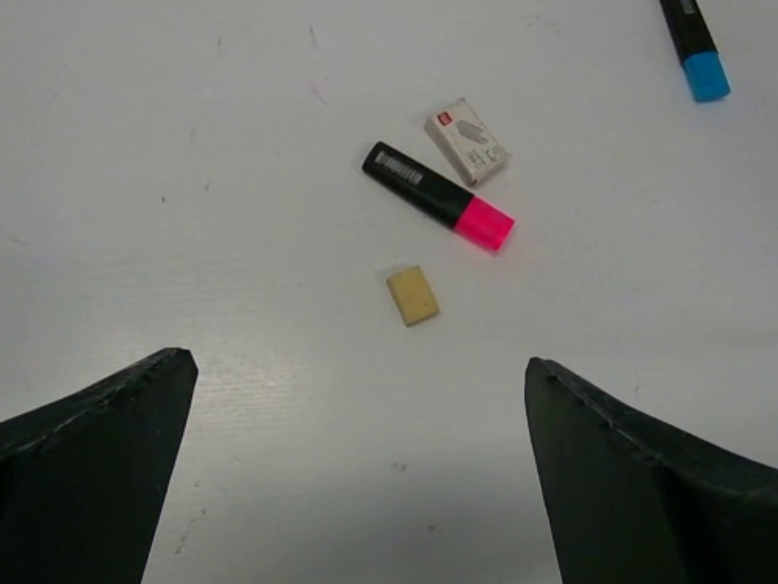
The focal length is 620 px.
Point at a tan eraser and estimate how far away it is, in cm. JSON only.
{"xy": [409, 288], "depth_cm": 38.3}
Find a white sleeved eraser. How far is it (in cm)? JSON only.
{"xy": [459, 132], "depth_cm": 40.7}
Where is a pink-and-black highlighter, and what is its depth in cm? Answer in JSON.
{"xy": [451, 205], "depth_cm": 39.4}
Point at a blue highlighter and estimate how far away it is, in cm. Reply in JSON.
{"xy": [687, 27], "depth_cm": 45.6}
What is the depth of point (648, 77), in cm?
45.6
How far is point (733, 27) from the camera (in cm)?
47.8
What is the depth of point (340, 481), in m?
0.362
